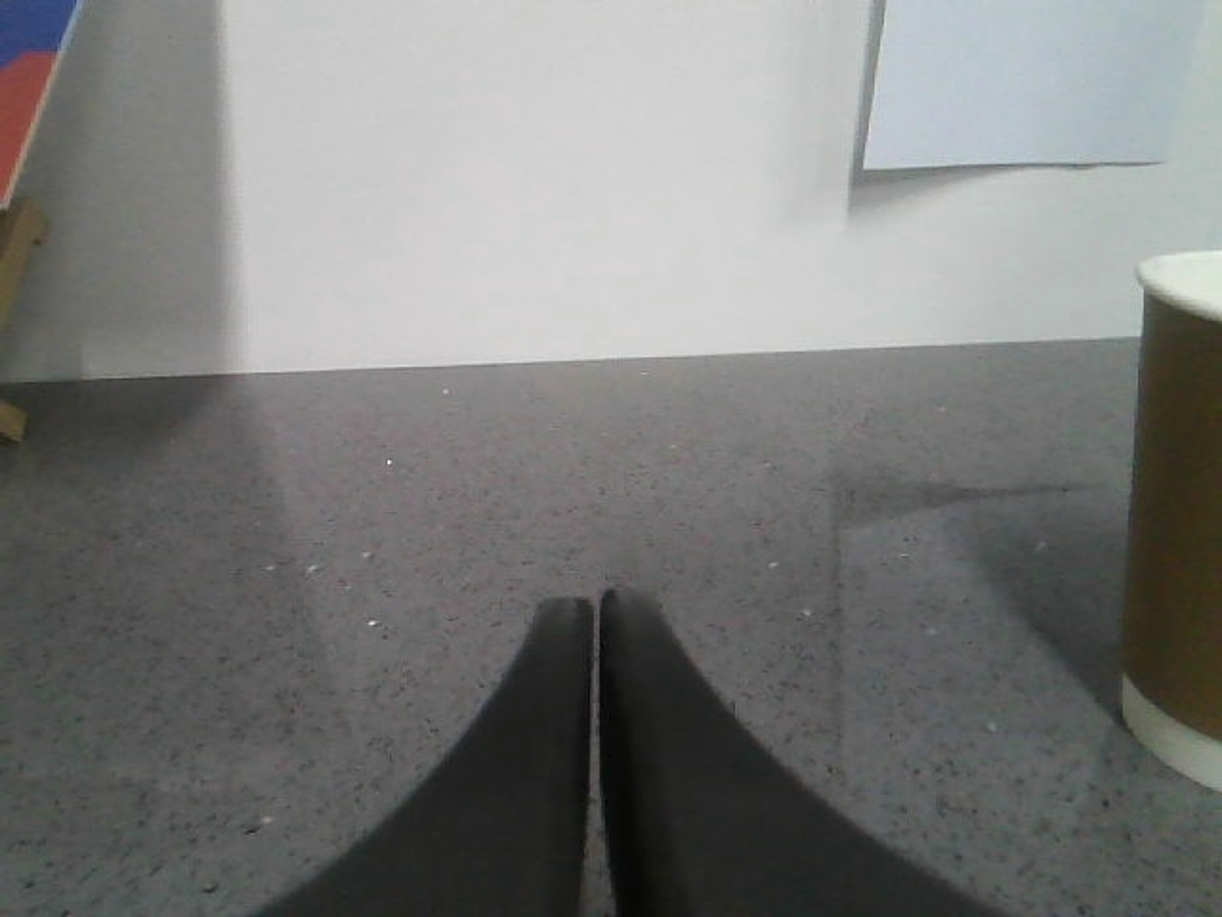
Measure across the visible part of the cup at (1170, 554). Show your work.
Actual span ≈ 14.1 cm
Opposite edges: (1170, 255), (1170, 765)
Span in the image = 765 - 255 = 510 px
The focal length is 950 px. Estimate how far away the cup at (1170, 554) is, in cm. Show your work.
Depth = focal length × actual span / span in the image = 950 × 14.1 / 510 = 26.3 cm
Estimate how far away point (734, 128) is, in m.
0.582
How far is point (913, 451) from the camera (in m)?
0.475
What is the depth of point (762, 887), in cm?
6.1
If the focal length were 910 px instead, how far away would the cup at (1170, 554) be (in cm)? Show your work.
Depth = focal length × actual span / span in the image = 910 × 14.1 / 510 = 25.2 cm
